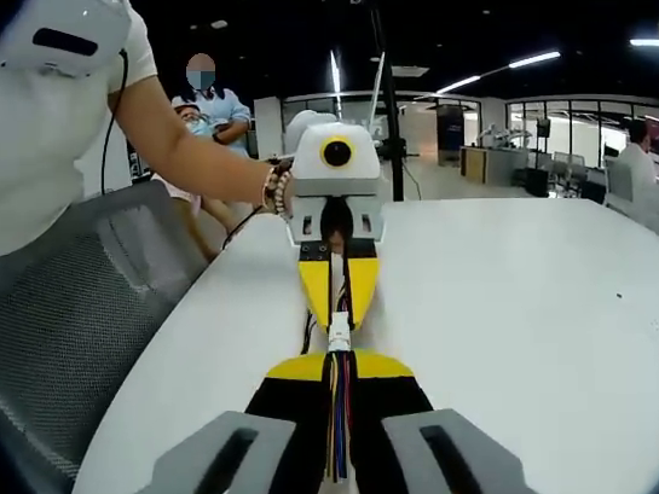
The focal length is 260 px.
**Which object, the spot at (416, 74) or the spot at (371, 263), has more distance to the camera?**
The spot at (416, 74) lies farther out.

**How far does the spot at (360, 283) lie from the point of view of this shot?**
I'd say 159 millimetres.

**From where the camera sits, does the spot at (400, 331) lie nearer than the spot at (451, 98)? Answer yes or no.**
yes

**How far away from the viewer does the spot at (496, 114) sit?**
Its depth is about 4658 millimetres.

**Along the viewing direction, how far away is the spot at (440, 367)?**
Around 175 millimetres.

